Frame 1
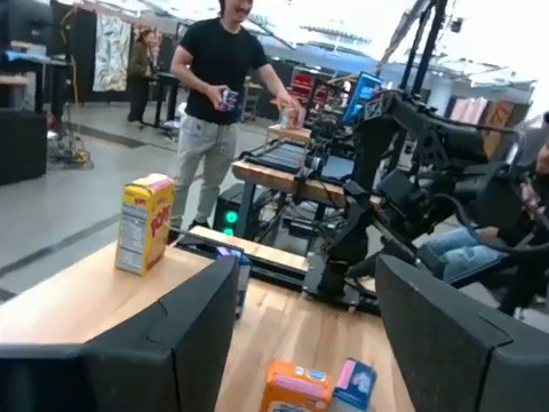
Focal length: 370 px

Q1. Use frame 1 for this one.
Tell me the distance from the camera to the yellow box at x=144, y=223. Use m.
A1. 0.48 meters.

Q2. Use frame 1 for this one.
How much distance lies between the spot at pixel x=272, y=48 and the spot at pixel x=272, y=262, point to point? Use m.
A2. 4.27 meters.

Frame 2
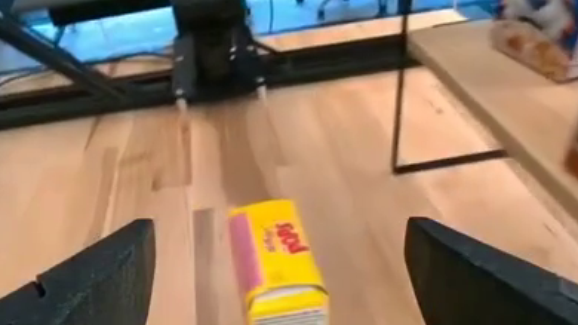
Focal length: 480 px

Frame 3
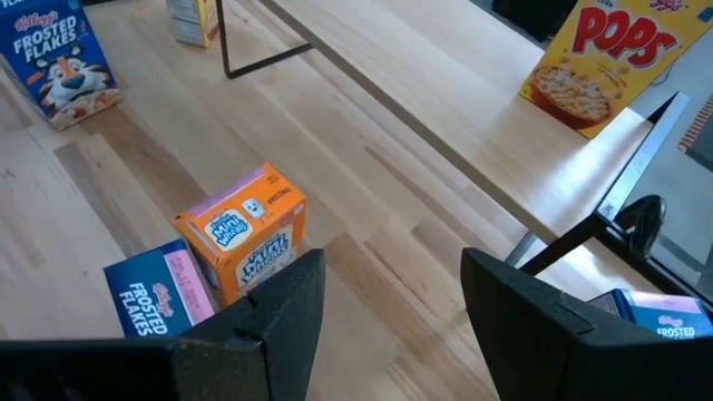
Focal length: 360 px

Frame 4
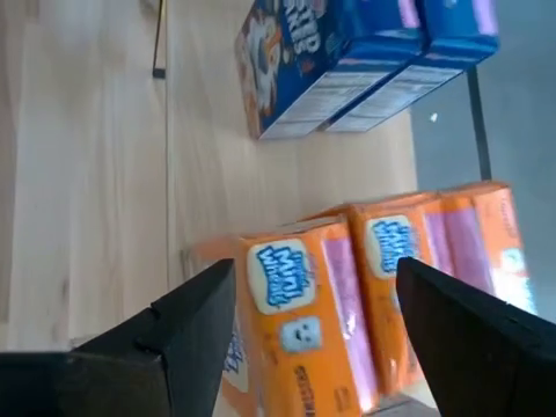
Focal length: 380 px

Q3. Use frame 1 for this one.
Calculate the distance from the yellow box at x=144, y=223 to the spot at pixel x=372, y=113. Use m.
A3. 0.47 meters.

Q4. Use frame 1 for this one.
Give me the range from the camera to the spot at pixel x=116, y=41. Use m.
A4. 3.85 meters.

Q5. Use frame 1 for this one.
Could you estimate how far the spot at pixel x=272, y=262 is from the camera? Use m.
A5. 0.91 meters.

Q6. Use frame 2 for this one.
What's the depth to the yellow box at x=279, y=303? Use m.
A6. 0.23 meters.

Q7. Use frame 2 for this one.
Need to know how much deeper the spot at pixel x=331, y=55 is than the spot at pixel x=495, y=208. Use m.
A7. 0.25 meters.

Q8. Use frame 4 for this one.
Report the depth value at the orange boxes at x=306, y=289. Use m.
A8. 0.12 meters.

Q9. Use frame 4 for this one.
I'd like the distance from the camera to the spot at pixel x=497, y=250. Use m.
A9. 0.15 meters.

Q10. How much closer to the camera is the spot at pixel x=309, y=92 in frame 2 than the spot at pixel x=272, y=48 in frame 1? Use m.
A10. 3.99 meters.

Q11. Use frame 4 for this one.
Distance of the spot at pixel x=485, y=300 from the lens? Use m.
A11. 0.08 meters.

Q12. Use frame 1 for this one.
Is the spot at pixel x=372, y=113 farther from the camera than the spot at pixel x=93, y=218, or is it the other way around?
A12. The spot at pixel x=93, y=218.

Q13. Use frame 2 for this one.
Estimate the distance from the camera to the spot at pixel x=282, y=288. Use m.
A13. 0.23 meters.

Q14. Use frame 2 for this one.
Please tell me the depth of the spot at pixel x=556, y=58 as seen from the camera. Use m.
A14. 0.32 meters.

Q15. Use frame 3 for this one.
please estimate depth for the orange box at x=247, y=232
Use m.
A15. 0.22 meters.

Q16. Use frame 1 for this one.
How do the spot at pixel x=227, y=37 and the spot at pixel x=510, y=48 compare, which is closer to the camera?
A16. The spot at pixel x=227, y=37.

